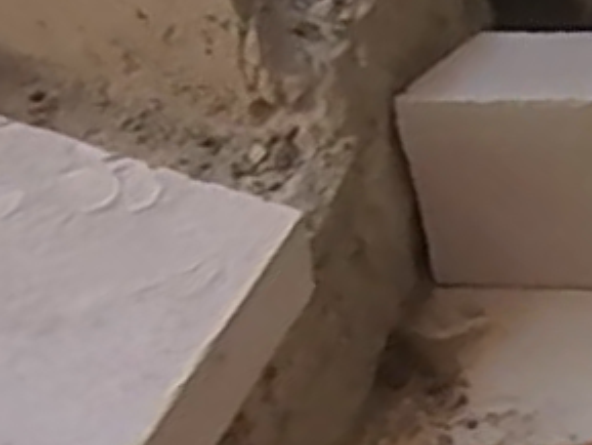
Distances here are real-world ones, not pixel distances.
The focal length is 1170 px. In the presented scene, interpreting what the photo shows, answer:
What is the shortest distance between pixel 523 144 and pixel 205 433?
30.9cm

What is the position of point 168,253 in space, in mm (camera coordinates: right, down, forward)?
(-70, 18, 667)

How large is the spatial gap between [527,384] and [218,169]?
0.273m

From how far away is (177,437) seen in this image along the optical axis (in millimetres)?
618

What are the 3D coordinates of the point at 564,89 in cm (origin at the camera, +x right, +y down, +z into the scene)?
(18.0, -9.0, 77.1)

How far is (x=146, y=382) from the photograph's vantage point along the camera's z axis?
1.962 feet

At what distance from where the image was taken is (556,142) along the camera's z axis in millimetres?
796

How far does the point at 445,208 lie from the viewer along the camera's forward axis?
0.873 metres

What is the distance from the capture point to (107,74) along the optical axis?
87.8cm

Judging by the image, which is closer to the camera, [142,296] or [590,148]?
[142,296]

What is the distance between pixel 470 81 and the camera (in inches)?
31.62

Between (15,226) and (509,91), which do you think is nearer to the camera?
(15,226)

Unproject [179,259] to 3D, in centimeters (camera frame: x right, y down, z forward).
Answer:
(-6.4, 2.1, 66.4)

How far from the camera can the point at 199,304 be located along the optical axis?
2.080ft

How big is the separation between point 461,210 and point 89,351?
1.135ft

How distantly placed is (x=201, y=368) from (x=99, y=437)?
0.066m

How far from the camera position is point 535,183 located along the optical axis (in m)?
0.832

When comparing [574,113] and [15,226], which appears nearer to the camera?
[15,226]

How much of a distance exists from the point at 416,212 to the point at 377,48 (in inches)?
6.43

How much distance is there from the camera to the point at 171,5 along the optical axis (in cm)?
80.1

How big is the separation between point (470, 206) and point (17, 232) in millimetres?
337
